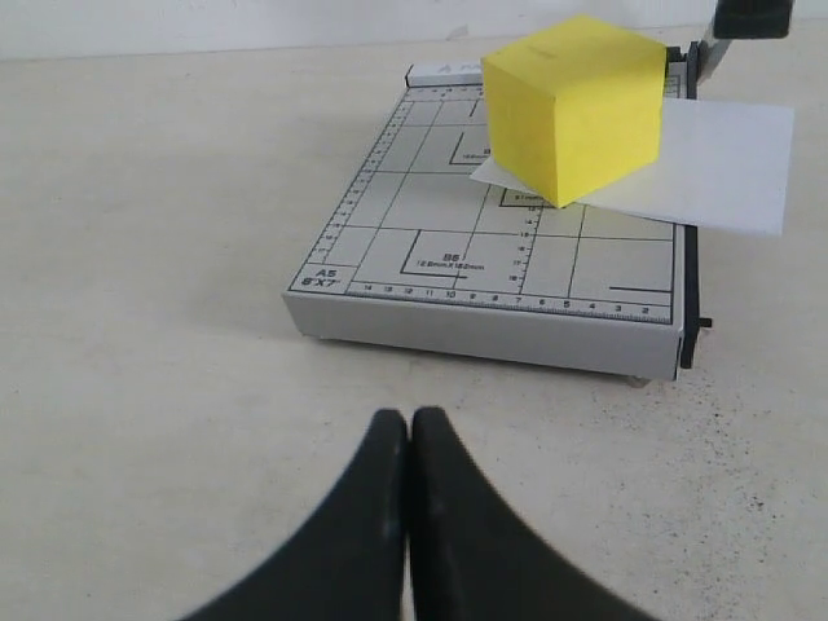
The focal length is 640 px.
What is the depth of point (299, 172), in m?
0.462
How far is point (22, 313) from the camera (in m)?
0.405
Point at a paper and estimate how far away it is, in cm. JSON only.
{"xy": [717, 175], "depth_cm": 30.7}
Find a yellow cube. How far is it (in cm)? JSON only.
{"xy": [573, 91], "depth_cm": 27.3}
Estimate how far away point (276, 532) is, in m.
0.258
